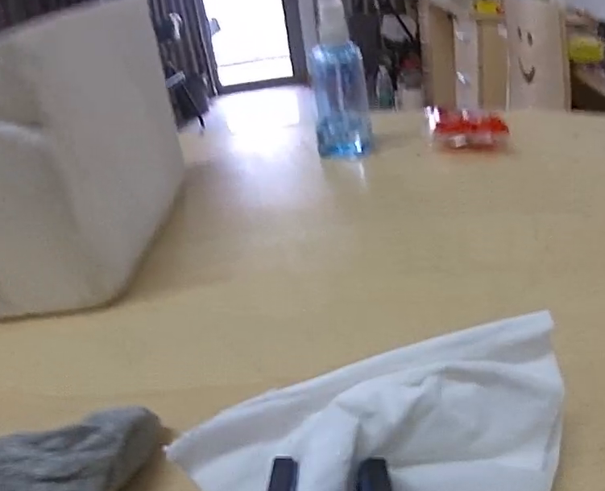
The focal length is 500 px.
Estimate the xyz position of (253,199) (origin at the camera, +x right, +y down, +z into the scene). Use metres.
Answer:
(-0.035, -0.033, 0.349)

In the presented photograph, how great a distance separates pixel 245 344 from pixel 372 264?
0.08 meters

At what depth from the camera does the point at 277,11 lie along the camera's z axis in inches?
136.15

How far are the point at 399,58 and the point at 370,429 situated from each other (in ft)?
9.71

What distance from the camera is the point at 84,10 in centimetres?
23.6

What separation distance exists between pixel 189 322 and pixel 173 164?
0.543 feet

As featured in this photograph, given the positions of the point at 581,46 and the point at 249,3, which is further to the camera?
the point at 249,3

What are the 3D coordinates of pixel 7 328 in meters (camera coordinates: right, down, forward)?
(-0.186, 0.043, 0.268)

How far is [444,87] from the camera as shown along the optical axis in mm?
2350

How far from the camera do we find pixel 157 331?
0.24 metres

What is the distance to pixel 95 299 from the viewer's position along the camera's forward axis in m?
0.26

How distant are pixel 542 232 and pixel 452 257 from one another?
0.213 ft

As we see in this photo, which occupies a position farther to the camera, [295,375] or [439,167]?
[439,167]

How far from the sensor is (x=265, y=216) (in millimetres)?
324

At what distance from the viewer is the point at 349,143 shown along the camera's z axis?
38.6 centimetres

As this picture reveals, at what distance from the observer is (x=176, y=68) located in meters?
3.05

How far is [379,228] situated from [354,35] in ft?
10.31

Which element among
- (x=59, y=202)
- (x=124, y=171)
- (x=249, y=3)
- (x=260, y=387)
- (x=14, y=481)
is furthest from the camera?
(x=249, y=3)

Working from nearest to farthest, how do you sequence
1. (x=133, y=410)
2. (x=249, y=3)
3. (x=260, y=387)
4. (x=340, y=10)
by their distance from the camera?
(x=133, y=410), (x=260, y=387), (x=340, y=10), (x=249, y=3)

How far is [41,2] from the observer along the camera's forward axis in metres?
3.20

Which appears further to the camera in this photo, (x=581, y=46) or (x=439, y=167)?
(x=581, y=46)

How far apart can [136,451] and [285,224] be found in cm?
18.0

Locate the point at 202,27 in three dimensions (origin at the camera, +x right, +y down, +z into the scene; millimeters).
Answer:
(-748, -1670, 3428)
